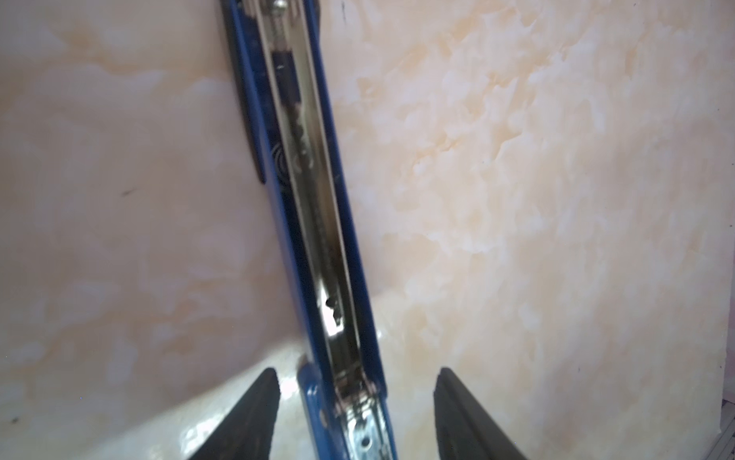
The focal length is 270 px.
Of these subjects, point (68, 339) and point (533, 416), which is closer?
point (68, 339)

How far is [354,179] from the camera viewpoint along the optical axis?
115 millimetres

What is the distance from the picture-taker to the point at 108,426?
0.277 feet

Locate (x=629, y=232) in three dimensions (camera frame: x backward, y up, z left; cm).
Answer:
(-22.5, -0.2, -21.1)

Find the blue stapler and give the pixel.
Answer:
(326, 240)

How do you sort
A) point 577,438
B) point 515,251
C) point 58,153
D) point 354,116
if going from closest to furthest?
point 58,153, point 354,116, point 515,251, point 577,438

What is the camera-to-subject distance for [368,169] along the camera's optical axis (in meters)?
0.118

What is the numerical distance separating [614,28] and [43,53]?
0.971 feet

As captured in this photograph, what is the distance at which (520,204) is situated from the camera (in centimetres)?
16.4

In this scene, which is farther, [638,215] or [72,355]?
[638,215]

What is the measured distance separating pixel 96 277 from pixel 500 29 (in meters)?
0.202

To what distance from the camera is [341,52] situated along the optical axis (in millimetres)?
108

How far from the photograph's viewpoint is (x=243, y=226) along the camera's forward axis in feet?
0.319

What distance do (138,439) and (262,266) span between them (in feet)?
0.224

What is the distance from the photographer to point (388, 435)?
0.102 metres

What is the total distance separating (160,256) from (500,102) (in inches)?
6.77

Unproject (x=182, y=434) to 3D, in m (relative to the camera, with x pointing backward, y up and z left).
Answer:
(-0.095, -0.070, 0.068)

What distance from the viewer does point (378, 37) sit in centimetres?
11.4
